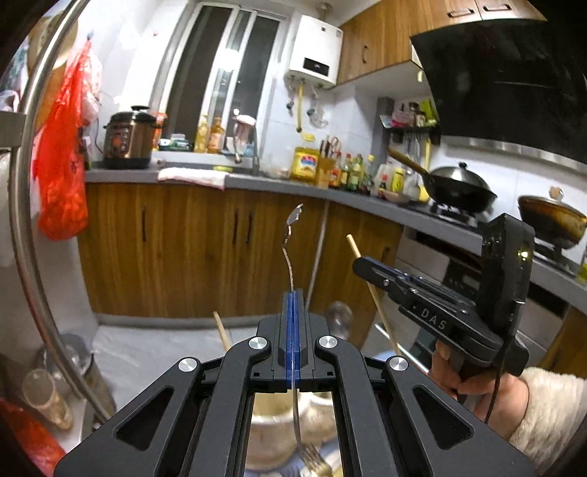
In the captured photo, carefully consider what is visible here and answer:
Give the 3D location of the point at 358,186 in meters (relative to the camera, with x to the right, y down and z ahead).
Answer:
(0.402, -0.350, 1.336)

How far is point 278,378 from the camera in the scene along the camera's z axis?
6.7 cm

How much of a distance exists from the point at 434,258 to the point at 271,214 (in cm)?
68.8

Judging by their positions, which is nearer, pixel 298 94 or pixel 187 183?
pixel 187 183

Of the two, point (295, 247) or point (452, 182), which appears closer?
point (452, 182)

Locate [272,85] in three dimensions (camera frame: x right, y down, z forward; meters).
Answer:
(-0.157, -1.118, 1.323)

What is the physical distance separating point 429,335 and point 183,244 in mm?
976

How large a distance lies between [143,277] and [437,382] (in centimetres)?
106.7

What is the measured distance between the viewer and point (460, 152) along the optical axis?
895 millimetres

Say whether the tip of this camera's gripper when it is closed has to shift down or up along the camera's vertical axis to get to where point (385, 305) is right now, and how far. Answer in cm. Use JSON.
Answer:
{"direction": "down", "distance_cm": 18.3}

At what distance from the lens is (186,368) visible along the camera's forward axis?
0.06 metres

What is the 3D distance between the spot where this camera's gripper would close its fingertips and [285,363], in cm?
5.8

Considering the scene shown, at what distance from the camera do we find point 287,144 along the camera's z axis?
142.8 centimetres

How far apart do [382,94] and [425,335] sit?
147.8cm

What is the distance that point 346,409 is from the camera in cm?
5.1

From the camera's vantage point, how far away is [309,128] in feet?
4.77

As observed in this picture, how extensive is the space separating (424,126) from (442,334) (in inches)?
49.62

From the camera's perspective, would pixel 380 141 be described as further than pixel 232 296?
Yes

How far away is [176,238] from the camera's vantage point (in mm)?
860

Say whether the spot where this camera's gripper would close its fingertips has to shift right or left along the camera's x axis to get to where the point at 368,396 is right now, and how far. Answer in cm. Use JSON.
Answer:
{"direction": "right", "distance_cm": 2.2}

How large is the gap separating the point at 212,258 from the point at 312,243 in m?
0.48

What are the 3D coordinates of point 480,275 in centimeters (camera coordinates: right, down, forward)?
(46.9, 8.1, 42.4)

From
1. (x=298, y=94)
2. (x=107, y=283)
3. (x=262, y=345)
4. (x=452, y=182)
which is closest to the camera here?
(x=262, y=345)

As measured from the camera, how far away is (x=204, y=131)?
123.8 cm

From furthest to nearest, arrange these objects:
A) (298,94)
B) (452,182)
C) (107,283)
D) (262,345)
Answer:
(298,94)
(107,283)
(452,182)
(262,345)

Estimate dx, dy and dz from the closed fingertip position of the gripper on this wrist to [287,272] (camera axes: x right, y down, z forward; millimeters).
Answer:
(-31, 111, 997)

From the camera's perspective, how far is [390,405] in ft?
0.18
